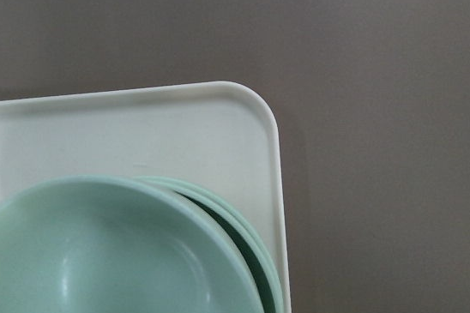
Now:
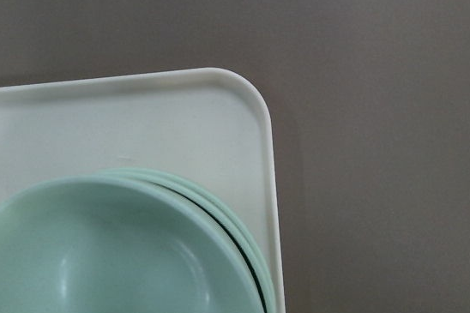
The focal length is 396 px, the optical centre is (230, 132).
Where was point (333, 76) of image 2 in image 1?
[337, 89]
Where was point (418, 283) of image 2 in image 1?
[417, 285]
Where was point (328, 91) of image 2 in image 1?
[332, 103]
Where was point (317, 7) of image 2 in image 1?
[322, 24]
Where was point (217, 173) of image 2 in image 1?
[227, 180]
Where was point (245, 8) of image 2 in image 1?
[255, 25]
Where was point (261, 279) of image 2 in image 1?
[268, 279]
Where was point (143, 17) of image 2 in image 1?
[159, 34]
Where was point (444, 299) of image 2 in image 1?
[442, 300]
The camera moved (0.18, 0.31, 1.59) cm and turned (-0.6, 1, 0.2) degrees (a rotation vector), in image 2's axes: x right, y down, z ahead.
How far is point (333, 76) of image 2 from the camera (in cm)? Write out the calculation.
Match in image 1: (337, 89)
Lens distortion: small
Corrected for the turn = (337, 89) rotated by (0.6, -1, -0.2) degrees = (330, 85)
Disparity in y = 85 - 76 = 9 px, too small to triangulate
Estimated depth ≈ 22.8 cm
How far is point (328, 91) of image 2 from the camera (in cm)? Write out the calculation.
Match in image 1: (332, 103)
Lens distortion: small
Corrected for the turn = (332, 103) rotated by (0.6, -1, -0.2) degrees = (325, 99)
Disparity in y = 99 - 91 = 8 px, too small to triangulate
Estimated depth ≈ 22.8 cm
